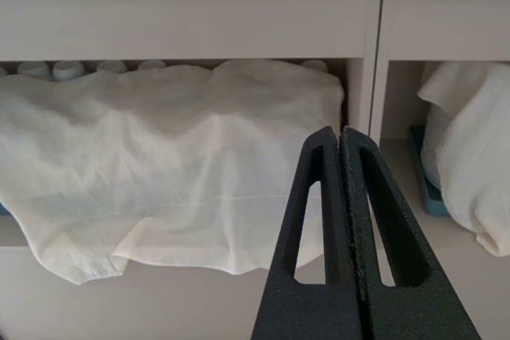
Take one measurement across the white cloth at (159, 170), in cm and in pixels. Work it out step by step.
Physical span: about 38.2 cm
Endpoints: (153, 69), (165, 265)
Span in pixels = sqrt((165 - 153)^2 + (265 - 69)^2) = 196 px
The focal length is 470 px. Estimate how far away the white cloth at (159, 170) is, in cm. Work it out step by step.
Depth = focal length * physical span / span in pixels = 470 * 38.2 / 196 = 91.6 cm
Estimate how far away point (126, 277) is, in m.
0.93
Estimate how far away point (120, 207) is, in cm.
89.6
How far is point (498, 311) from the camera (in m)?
0.98
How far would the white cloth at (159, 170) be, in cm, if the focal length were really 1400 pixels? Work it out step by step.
Depth = focal length * physical span / span in pixels = 1400 * 38.2 / 196 = 272.9 cm
